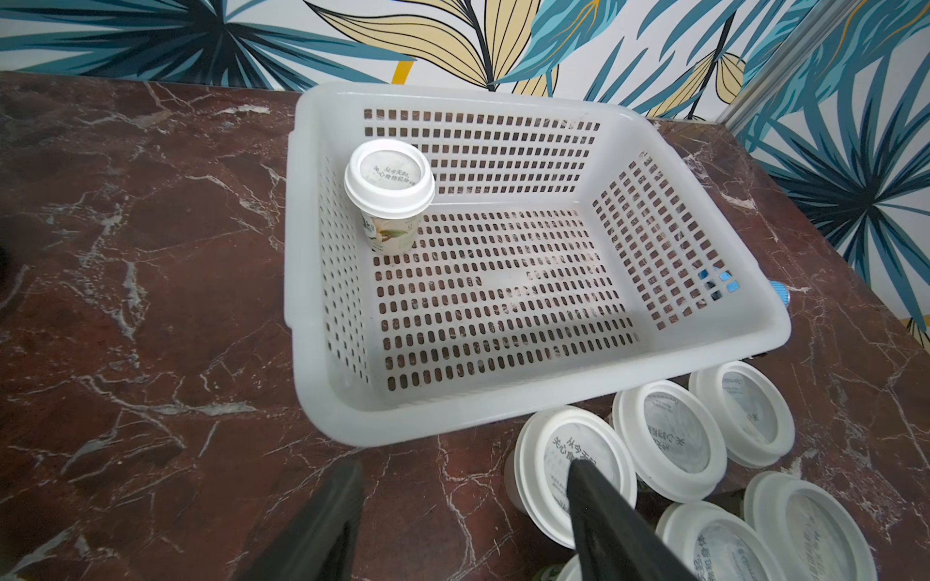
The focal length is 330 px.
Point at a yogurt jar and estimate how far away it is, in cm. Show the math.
Pixel: (389, 176)
Edge pixels: (358, 209), (432, 175)
Span in the image = √((432 - 358)² + (209 - 175)²) = 81 px
Actual span ≈ 6.3 cm
Depth = focal length × actual span / span in the image = 330 × 6.3 / 81 = 25.7 cm
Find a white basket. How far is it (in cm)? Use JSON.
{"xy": [576, 283], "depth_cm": 35.1}
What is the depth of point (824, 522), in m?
0.212
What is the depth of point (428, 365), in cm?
27.2
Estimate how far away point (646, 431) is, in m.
0.200
